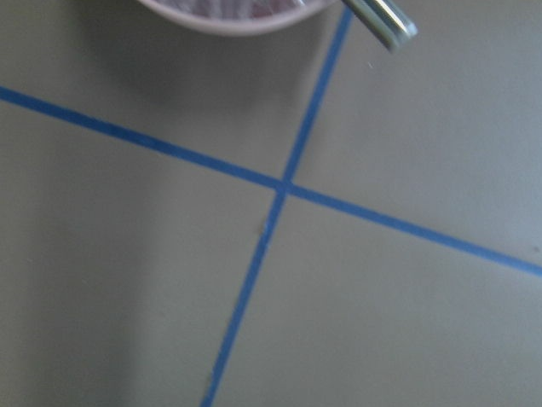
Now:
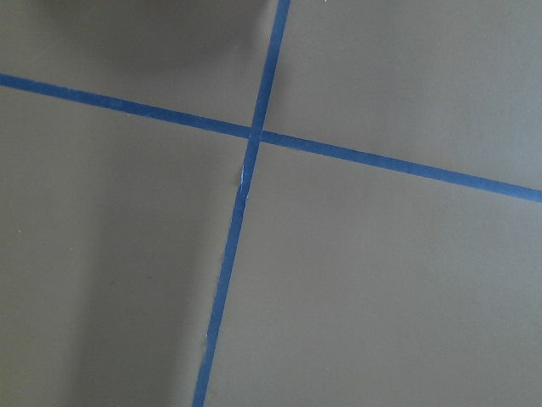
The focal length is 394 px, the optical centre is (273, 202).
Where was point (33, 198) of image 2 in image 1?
[53, 227]
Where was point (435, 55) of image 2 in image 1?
[459, 129]
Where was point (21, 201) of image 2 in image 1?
[40, 230]
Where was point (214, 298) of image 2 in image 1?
[226, 337]
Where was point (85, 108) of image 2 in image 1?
[115, 142]
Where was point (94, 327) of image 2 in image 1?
[105, 357]
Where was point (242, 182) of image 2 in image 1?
[265, 231]
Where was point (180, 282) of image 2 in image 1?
[195, 321]
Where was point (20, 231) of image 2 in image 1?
[36, 259]
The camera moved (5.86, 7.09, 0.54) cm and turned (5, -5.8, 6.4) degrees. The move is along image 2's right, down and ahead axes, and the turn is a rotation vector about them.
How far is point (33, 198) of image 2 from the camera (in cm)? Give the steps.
Match in image 1: (53, 227)
Lens distortion: small
Without the rotation = (53, 227) rotated by (-5, 5.8, -6.4) degrees = (106, 281)
Disparity in y = 281 - 198 = 83 px
Pixels from centre = 281 - 202 = 79 px
Depth = (focal length * move down - pixels from centre * move ahead) / disparity = (394 * 7.09 - 79 * 0.54) / 83 = (2793.46 - 42.66) / 83 = 2750.8 / 83 = 33.1 cm
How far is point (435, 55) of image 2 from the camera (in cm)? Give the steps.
Match in image 1: (459, 129)
Lens distortion: small
Without the rotation = (459, 129) rotated by (-5, 5.8, -6.4) degrees = (499, 138)
Disparity in y = 138 - 55 = 83 px
Pixels from centre = 138 - 202 = -64 px
Depth = (focal length * move down - pixels from centre * move ahead) / disparity = (394 * 7.09 - (-64) * 0.54) / 83 = (2793.46 - (-34.56)) / 83 = 2828.02 / 83 = 34.1 cm
